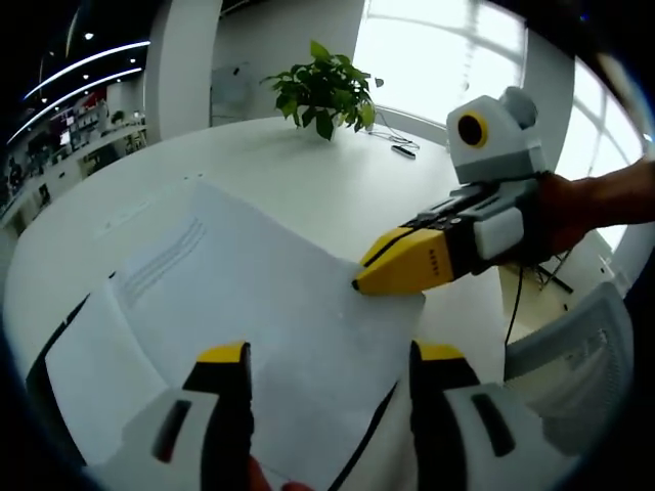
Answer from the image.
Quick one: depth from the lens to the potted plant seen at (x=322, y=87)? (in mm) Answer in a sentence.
The potted plant seen at (x=322, y=87) lies at roughly 554 mm from the camera.
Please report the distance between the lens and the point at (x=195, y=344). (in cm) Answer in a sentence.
Relative to the camera, the point at (x=195, y=344) sits at a depth of 13.6 cm.
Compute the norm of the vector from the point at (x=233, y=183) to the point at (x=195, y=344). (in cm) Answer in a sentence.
A string stretched from the point at (x=233, y=183) to the point at (x=195, y=344) would measure 31.3 cm.
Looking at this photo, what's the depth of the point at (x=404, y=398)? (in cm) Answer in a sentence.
Measured from the camera, the point at (x=404, y=398) is 13.6 cm away.
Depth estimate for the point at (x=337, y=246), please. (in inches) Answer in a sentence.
In this image, the depth of the point at (x=337, y=246) is roughly 10.7 in.
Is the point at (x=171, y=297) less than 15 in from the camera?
Yep
